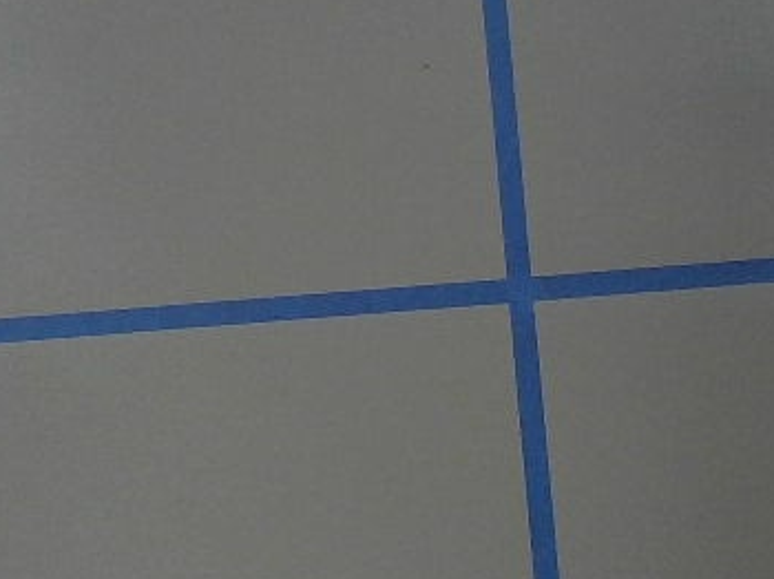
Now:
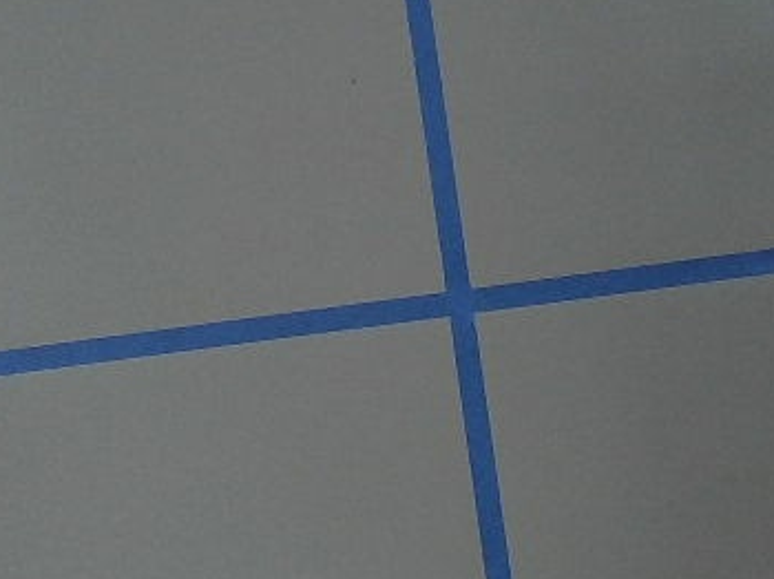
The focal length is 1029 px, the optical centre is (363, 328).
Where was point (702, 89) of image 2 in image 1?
[769, 93]
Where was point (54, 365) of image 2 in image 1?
[114, 330]
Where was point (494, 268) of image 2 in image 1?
[556, 257]
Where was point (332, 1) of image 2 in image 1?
out of view
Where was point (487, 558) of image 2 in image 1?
[534, 543]
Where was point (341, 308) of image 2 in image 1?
[401, 289]
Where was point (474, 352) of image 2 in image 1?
[531, 340]
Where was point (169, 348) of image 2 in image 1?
[229, 319]
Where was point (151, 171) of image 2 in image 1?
[220, 144]
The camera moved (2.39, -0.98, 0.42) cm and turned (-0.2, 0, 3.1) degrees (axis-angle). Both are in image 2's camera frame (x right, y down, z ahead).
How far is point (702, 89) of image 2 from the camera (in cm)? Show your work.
Match in image 1: (769, 93)
Lens distortion: small
With the camera's turn undone = (769, 93) rotated by (0.2, 0, -3.1) degrees = (756, 68)
Shift in x = 756 - 702 = 54 px
Pixels from centre = 756 - 363 = 393 px
Depth = (focal length * move right - pixels from centre * move ahead) / shift = (1029 * 2.39 - 393 * 0.42) / 54 = (2459.31 - 165.06) / 54 = 2294.25 / 54 = 42.5 cm
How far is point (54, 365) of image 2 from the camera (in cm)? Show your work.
Match in image 1: (114, 330)
Lens distortion: small
With the camera's turn undone = (114, 330) rotated by (0.2, 0, -3.1) degrees = (114, 340)
Shift in x = 114 - 54 = 60 px
Pixels from centre = 114 - 363 = -249 px
Depth = (focal length * move right - pixels from centre * move ahead) / shift = (1029 * 2.39 - (-249) * 0.42) / 60 = (2459.31 - (-104.58)) / 60 = 2563.89 / 60 = 42.7 cm
